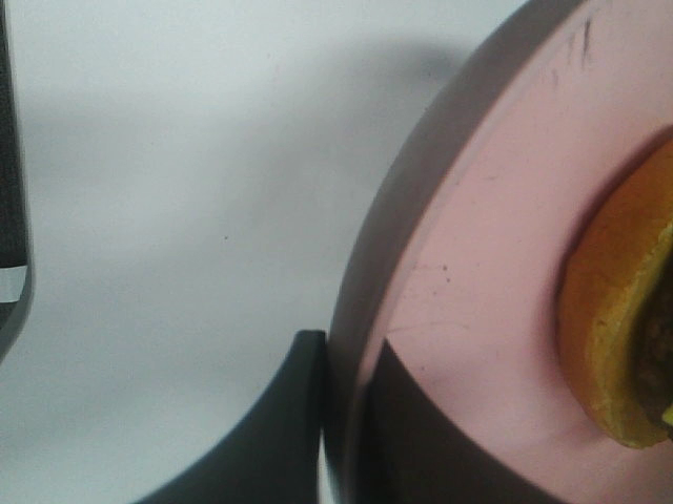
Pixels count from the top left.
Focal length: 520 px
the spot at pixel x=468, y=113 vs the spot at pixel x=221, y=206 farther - The spot at pixel x=221, y=206.
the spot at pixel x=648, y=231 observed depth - 12.2 centimeters.
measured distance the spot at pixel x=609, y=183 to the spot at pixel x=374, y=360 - 7.9 centimeters.
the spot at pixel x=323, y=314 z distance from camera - 27.3 centimeters.
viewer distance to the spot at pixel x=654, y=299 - 12.9 centimeters.
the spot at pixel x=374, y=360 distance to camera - 8.7 centimeters.
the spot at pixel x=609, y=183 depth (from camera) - 12.7 centimeters.
